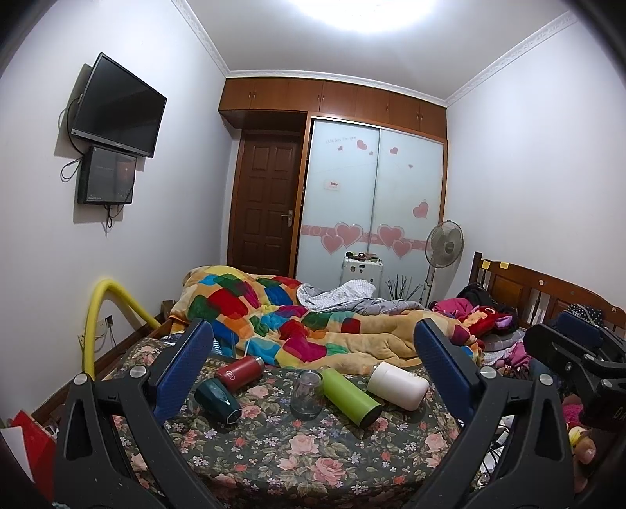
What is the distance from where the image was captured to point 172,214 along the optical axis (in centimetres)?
175.9

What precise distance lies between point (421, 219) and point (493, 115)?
4.417ft

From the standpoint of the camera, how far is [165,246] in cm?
171.0

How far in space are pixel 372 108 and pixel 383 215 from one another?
3.814ft

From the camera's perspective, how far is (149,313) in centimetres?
148.2

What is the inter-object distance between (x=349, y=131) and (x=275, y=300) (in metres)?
1.918

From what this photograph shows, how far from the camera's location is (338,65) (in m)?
1.885

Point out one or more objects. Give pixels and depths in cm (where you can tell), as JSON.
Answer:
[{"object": "floral bedspread", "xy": [273, 450], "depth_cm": 32.8}, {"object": "dark green cup", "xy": [217, 400], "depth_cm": 37.3}, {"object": "patchwork quilt", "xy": [273, 313], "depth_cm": 110.7}, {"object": "red bottle", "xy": [238, 371], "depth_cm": 48.1}, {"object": "wooden headboard", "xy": [548, 289]}, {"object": "white cup", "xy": [397, 385], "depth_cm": 45.2}]

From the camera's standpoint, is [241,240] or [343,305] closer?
[343,305]

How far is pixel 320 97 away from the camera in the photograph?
2.163 meters

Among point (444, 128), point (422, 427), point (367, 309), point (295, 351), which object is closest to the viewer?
point (422, 427)

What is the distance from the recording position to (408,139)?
2248mm

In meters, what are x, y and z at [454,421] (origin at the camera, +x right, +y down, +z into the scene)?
(0.385, 0.460, 0.450)

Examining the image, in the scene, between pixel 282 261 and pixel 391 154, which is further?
pixel 282 261

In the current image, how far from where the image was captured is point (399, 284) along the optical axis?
2.426 metres

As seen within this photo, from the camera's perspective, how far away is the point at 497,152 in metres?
1.375

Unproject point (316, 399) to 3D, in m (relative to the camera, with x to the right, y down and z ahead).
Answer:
(0.006, 0.306, 0.435)

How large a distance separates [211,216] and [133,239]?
4.617ft
